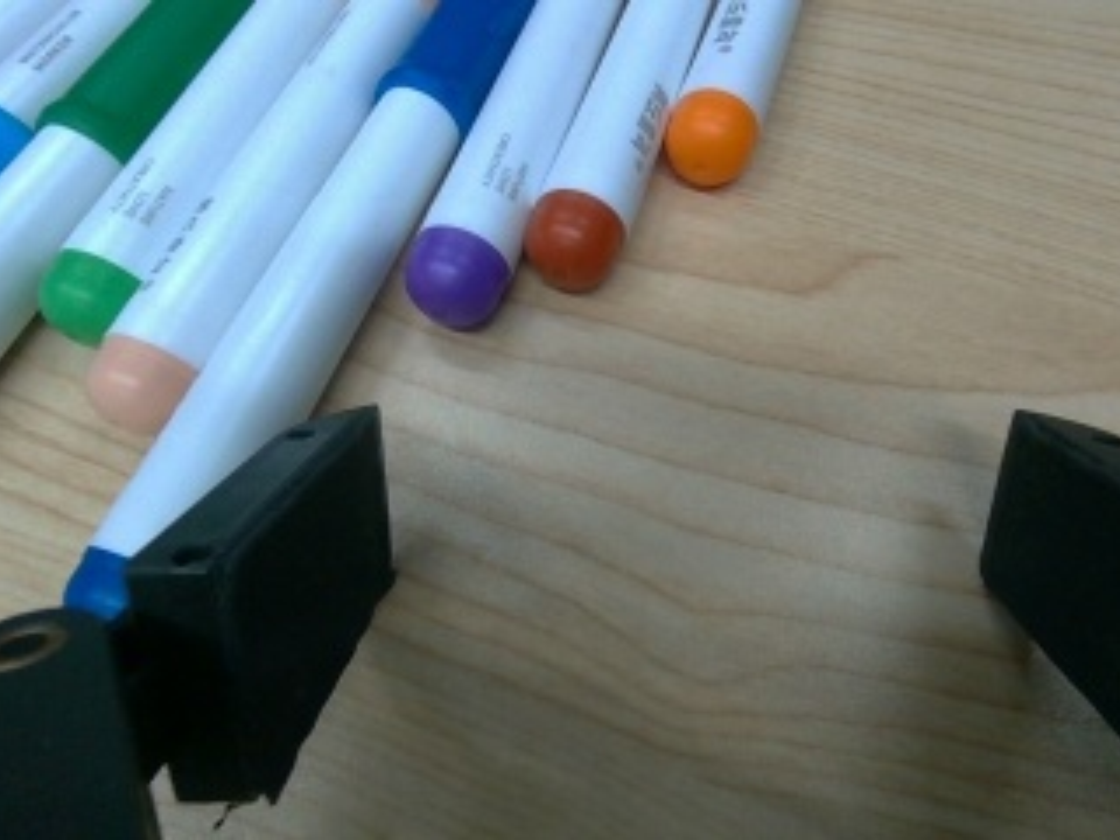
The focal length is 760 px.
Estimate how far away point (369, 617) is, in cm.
9.2
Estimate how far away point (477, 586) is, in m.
0.100
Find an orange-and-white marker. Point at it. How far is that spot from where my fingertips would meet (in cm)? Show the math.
Where the fingertips would meet: pixel (671, 463), depth ≈ 11.2 cm
Orange-and-white marker: pixel (729, 89), depth ≈ 12.4 cm
Forward = object depth − fingertip depth = 12.4 − 11.2 = 1.2 cm
Right of the fingertips ≈ 1.1 cm
Down from the fingertips ≈ -6.0 cm
Straight-line distance = √(forward² + right² + down²) = √(1.2² + 1.1² + (-6.0)²) = 6.2 cm
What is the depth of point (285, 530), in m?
0.067
